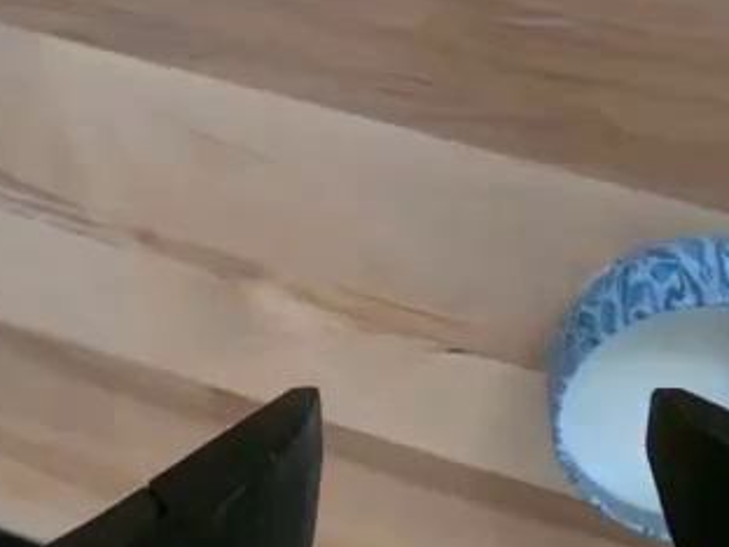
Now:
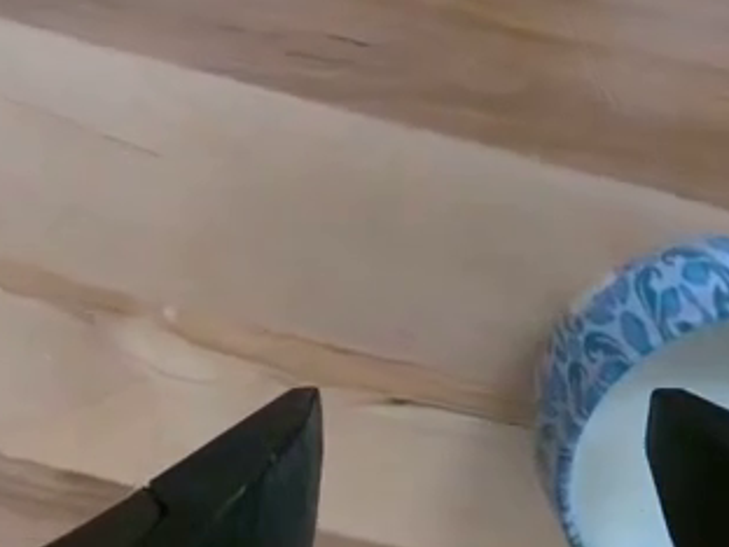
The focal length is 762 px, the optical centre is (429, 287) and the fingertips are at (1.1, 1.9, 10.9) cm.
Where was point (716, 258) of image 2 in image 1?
[681, 260]
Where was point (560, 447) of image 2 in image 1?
[545, 393]
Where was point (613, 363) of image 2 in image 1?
[590, 338]
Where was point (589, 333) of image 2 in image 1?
[582, 312]
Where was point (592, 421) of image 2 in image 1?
[574, 382]
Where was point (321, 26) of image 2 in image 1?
[395, 69]
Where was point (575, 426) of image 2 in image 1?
[562, 383]
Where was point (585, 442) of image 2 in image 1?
[569, 396]
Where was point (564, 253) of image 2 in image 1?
[582, 241]
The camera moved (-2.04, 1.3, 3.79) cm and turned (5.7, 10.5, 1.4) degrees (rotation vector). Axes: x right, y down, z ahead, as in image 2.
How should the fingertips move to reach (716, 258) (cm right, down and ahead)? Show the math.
Match in image 1: (681, 260)
Lens distortion: small
Corrected for the turn = (681, 260) rotated by (-5.7, -10.5, -1.4) degrees = (534, 331)
Disparity in x = 534 - 716 = -182 px
Pixels from centre = 534 - 429 = 105 px
Depth = (focal length · move right - pixels from centre · move ahead) / disparity = (762 · (-2.04) - 105 · 3.79) / (-182) = (-1554.48 - 397.95) / (-182) = -1952.43 / (-182) = 10.7 cm
Right of the camera = (x - centre x) · depth / focal length = (716 - 429) · 10.7 / 762 = 4.0 cm
Down from the camera = (y - centre y) · depth / focal length = (258 - 287) · 10.7 / 762 = -0.4 cm
From the fingertips = (right, down, depth) - fingertips = (4.0, -0.4, 10.7) - (1.1, 1.9, 10.9) = (2.9, -2.3, -0.2) cm
If I closed now, would that point be between the fingertips? no
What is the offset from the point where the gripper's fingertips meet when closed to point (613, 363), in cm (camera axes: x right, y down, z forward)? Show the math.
Match in image 1: (590, 338)
Lens distortion: small
Corrected for the turn = (590, 338) rotated by (-5.7, -10.5, -1.4) degrees = (451, 411)
Disparity in x = 451 - 613 = -162 px
Pixels from centre = 451 - 429 = 22 px
Depth = (focal length · move right - pixels from centre · move ahead) / disparity = (762 · (-2.04) - 22 · 3.79) / (-162) = (-1554.48 - 83.38) / (-162) = -1637.86 / (-162) = 10.1 cm
Right of the camera = (x - centre x) · depth / focal length = (613 - 429) · 10.1 / 762 = 2.4 cm
Down from the camera = (y - centre y) · depth / focal length = (363 - 287) · 10.1 / 762 = 1.0 cm
From the fingertips = (right, down, depth) - fingertips = (2.4, 1.0, 10.1) - (1.1, 1.9, 10.9) = (1.3, -0.9, -0.8) cm
If I closed now, would that point be between the fingertips? maybe
